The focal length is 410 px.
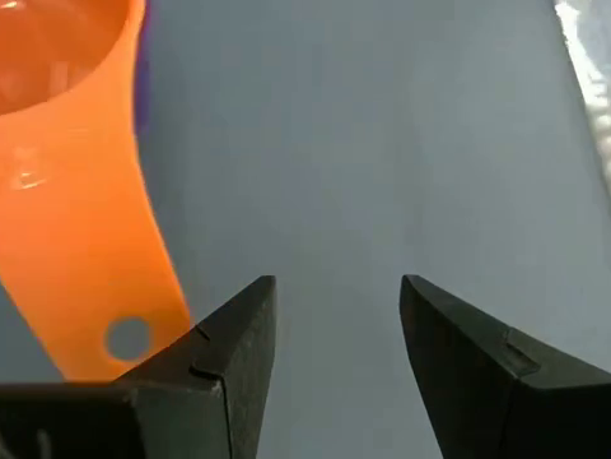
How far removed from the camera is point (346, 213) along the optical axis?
17.0 centimetres

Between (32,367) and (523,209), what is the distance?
209 millimetres

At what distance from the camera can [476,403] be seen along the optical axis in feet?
0.230

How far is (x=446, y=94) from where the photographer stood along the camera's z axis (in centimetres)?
19.7

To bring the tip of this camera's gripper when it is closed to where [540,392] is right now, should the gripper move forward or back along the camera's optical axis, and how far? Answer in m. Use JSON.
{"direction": "back", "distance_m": 0.054}

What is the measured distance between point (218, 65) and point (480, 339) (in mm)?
146

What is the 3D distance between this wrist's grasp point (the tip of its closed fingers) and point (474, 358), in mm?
42

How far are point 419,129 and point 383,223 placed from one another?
50 millimetres

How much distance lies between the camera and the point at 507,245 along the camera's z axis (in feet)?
0.619

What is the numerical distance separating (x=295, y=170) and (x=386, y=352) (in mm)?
82

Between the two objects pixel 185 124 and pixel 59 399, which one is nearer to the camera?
pixel 59 399

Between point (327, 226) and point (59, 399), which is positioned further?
point (327, 226)

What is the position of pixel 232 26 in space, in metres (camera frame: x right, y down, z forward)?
(-0.031, -0.086, 0.175)

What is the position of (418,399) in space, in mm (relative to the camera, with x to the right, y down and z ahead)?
(46, 69, 165)

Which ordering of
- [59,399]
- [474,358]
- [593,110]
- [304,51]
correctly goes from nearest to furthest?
[59,399]
[474,358]
[304,51]
[593,110]

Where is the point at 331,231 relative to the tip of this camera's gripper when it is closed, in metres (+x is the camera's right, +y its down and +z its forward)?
(-0.002, -0.018, 0.058)

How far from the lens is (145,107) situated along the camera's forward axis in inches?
6.20

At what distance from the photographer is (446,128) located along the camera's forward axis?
0.193 m

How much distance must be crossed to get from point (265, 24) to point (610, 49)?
203mm

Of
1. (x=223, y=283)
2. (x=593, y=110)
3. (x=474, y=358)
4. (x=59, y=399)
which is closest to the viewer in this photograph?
(x=59, y=399)

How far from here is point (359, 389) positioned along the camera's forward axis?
16.0cm

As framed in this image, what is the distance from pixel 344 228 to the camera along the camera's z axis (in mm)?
169

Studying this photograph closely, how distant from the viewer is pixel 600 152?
0.216m

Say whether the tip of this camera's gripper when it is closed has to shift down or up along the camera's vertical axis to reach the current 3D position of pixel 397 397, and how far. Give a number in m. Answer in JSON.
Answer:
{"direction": "down", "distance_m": 0.048}

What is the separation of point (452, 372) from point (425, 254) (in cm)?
10.2

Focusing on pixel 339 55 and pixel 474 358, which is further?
pixel 339 55

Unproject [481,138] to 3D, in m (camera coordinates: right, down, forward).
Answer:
(0.085, -0.044, 0.197)
